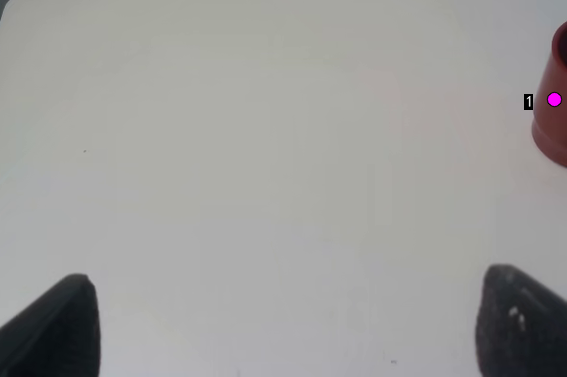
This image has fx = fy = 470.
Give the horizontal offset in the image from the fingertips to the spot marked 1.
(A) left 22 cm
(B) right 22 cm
B
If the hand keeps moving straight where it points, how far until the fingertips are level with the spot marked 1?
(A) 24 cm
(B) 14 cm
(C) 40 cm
A
